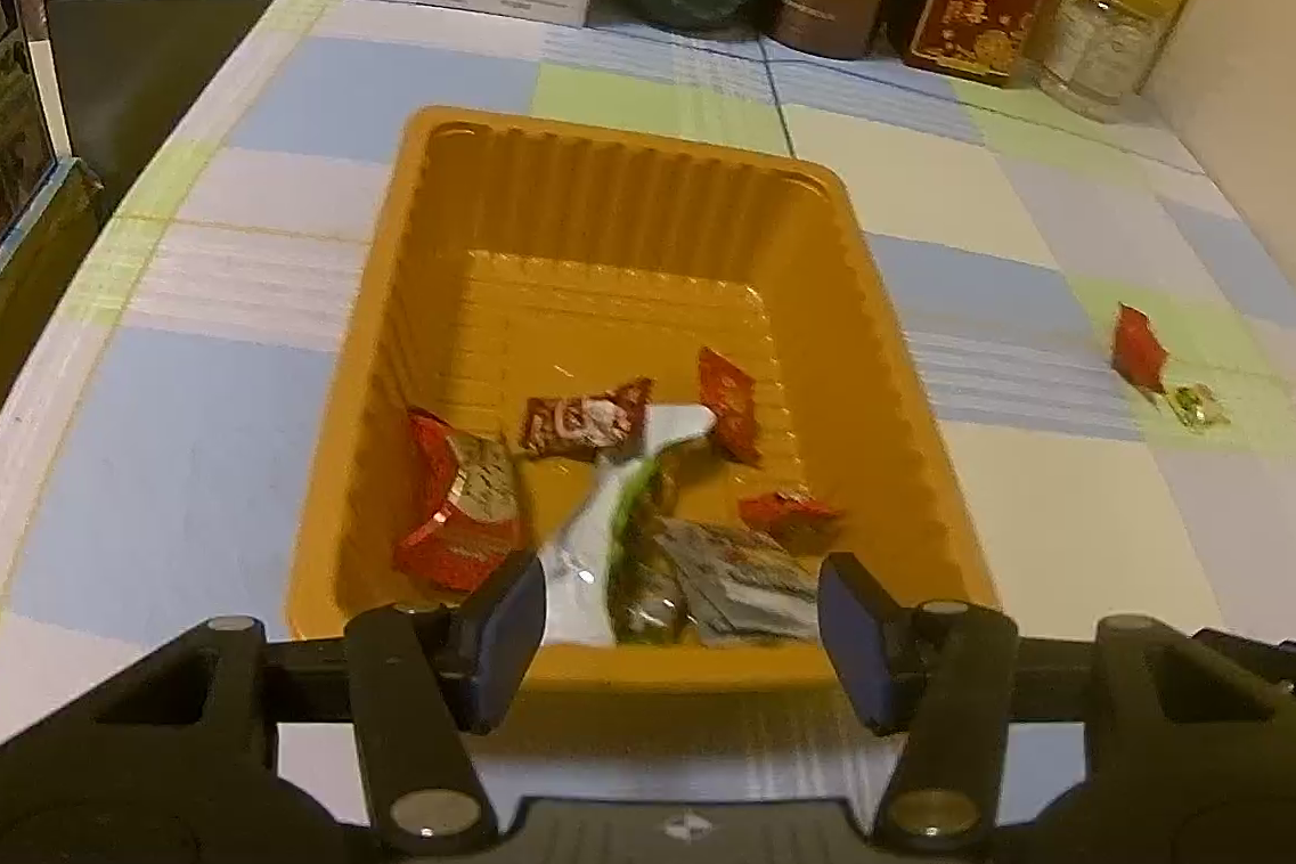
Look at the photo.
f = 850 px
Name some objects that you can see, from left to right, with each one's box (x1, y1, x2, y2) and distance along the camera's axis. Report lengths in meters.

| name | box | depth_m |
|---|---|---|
| yellow plastic bin | [287, 108, 995, 691] | 0.414 |
| red snack packet | [393, 409, 523, 593] | 0.275 |
| red snack packet | [520, 377, 653, 458] | 0.328 |
| white green plastic packet | [538, 405, 715, 647] | 0.277 |
| red snack packet | [698, 347, 759, 465] | 0.365 |
| red snack packet | [737, 489, 843, 538] | 0.323 |
| red snack packet | [1111, 304, 1168, 396] | 0.446 |

